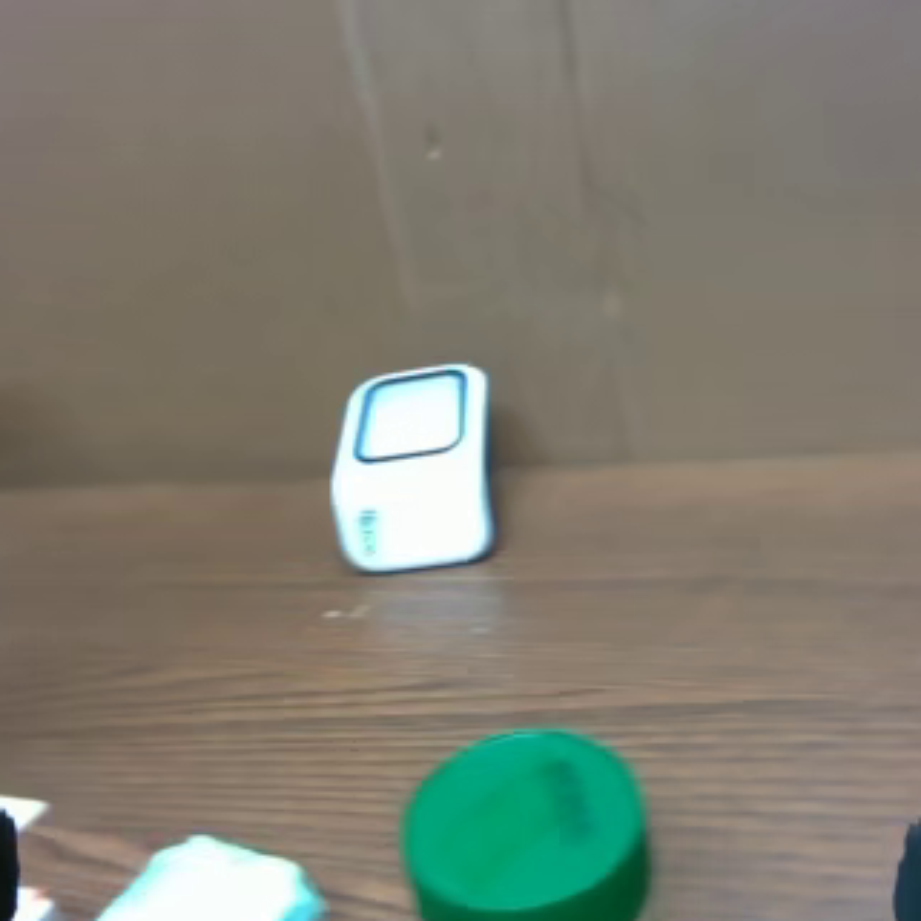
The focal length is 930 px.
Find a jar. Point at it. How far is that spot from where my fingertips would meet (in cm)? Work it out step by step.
Where the fingertips would meet: at (457, 854), depth ≈ 9.5 cm
Jar: at (529, 859), depth ≈ 23.1 cm
Ahead = object depth − fingertip depth = 23.1 − 9.5 = 13.6 cm
Right of the fingertips ≈ 1.8 cm
Down from the fingertips ≈ 5.1 cm
Straight-line distance = √(ahead² + right² + down²) = √(13.6² + 1.8² + 5.1²) = 14.6 cm
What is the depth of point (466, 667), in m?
0.458
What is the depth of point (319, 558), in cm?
60.5
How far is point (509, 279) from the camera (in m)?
0.621
